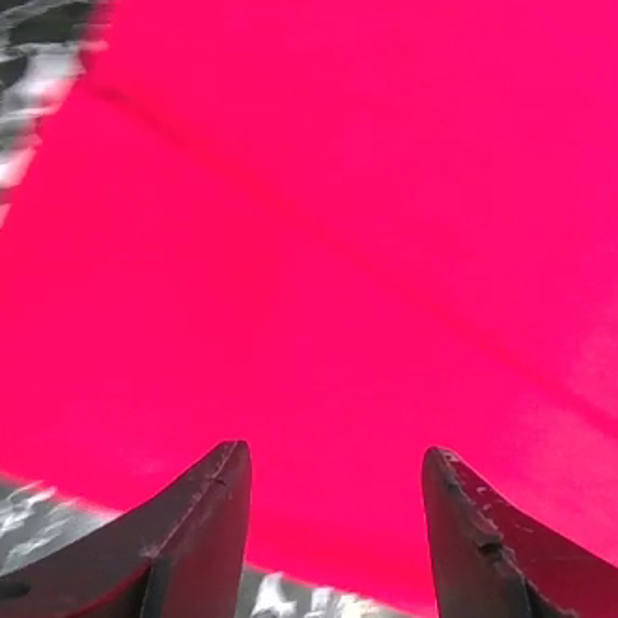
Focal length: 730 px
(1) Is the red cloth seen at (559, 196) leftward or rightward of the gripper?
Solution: right
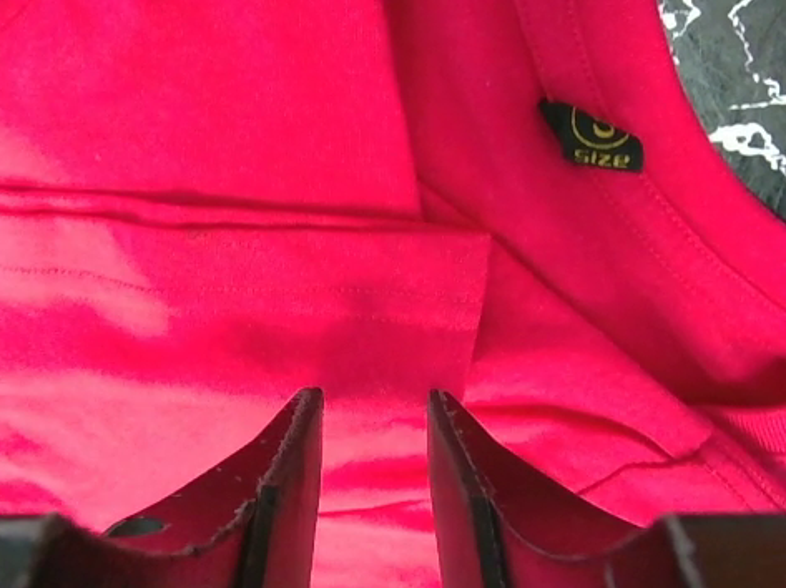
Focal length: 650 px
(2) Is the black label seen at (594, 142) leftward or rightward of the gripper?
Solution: right
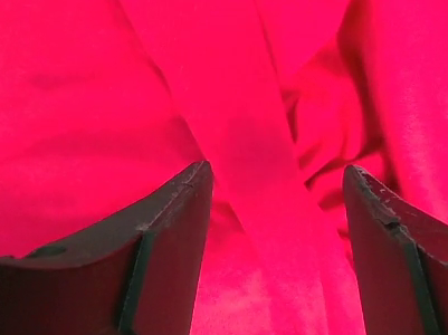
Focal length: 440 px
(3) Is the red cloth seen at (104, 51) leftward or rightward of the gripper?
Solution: left
